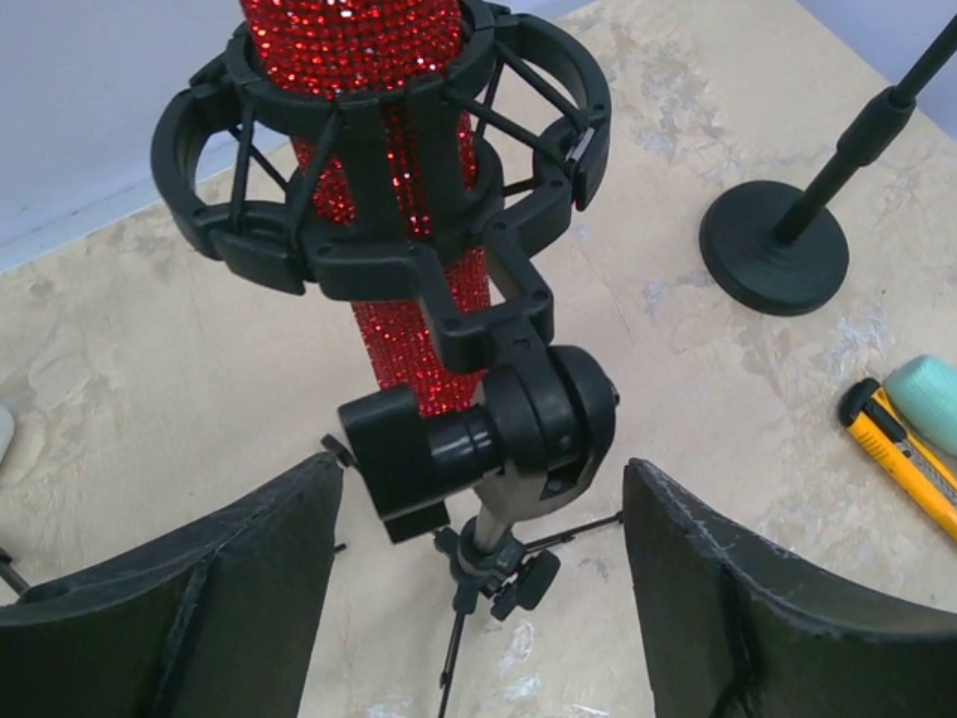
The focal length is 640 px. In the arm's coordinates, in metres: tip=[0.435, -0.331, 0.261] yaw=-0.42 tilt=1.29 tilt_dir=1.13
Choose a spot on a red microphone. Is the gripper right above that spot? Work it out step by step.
Red microphone: at (337, 45)
Going straight down, the gripper lands at: (482, 470)
Gap right in the image ~ -0.028 m
Gap up in the image ~ 0.053 m
Image right, in the arm's axes = (cos(yaw), sin(yaw)) = (cos(-0.42), sin(-0.42)) = (0.913, -0.408)
Image up, in the arm's axes = (-sin(yaw), cos(yaw)) = (0.408, 0.913)
Move = gap right * image right + gap up * image up = -0.028 * (0.913, -0.408) + 0.053 * (0.408, 0.913) = (-0.004, 0.060) m
New position = tip + move = (0.435, -0.331) + (-0.004, 0.060) = (0.431, -0.271) m
Distance to move = sqrt((-0.004)**2 + 0.060**2) = 0.060 m
Lined up (within 0.02 m)? 0.060 >= 0.02, so no
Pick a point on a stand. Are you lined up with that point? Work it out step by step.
Stand: at (773, 238)
Going straight down, the gripper lands at: (482, 470)
Gap right in the image ~ 0.213 m
Gap up in the image ~ 0.239 m
Image right, in the arm's axes = (cos(yaw), sin(yaw)) = (cos(-0.42), sin(-0.42)) = (0.913, -0.408)
Image up, in the arm's axes = (-sin(yaw), cos(yaw)) = (0.408, 0.913)
Move = gap right * image right + gap up * image up = 0.213 * (0.913, -0.408) + 0.239 * (0.408, 0.913) = (0.292, 0.131) m
New position = tip + move = (0.435, -0.331) + (0.292, 0.131) = (0.727, -0.200) m
Distance to move = sqrt(0.292**2 + 0.131**2) = 0.320 m
Lined up (within 0.02 m)? 0.320 >= 0.02, so no
